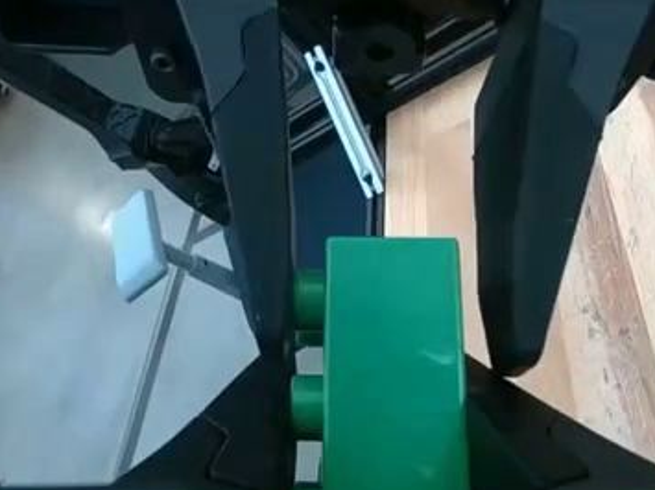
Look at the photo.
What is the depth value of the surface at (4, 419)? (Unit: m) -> I'd say 2.88 m.
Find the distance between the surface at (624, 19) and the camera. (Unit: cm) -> The camera is 9 cm from the surface at (624, 19).
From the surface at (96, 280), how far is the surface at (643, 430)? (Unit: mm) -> Looks like 3035 mm.
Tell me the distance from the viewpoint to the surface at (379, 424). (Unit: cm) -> About 8 cm.
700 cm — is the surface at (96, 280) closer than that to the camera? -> yes
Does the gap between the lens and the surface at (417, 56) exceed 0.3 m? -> no
